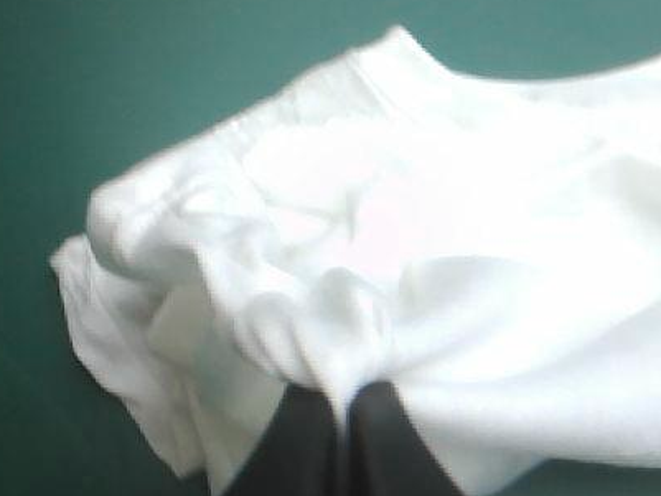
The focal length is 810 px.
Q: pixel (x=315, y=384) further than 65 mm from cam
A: yep
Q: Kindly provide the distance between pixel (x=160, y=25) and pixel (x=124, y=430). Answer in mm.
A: 137 mm
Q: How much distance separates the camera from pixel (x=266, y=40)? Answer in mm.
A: 286 mm
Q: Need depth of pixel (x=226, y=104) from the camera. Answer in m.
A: 0.278 m
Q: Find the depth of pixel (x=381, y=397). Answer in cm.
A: 10.9 cm
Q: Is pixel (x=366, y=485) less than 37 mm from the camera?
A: nope
